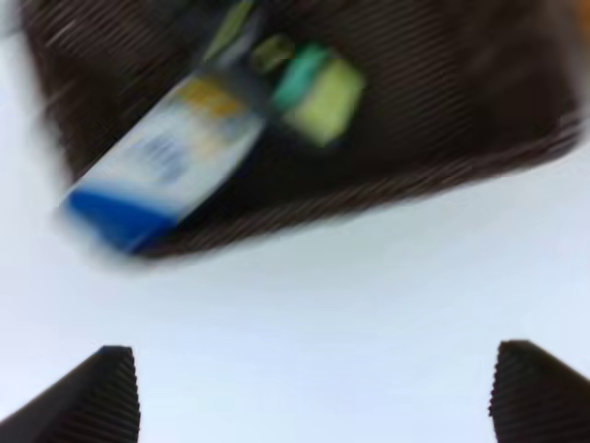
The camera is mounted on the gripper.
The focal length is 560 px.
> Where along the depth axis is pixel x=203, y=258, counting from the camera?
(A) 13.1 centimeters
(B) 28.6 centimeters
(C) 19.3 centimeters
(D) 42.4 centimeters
D
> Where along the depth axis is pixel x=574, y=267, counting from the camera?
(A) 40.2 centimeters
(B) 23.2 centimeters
A
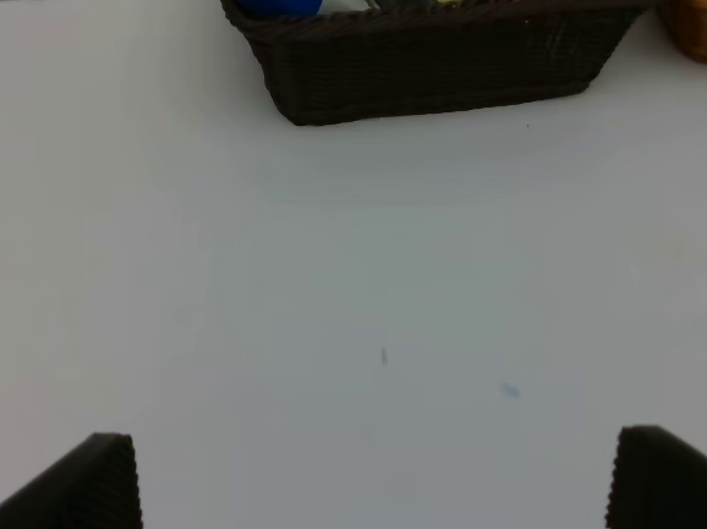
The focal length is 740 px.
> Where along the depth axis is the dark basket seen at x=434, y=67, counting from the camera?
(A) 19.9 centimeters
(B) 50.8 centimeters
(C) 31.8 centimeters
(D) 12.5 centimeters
B
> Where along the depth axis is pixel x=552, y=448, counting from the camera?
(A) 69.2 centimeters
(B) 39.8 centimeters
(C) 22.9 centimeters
B
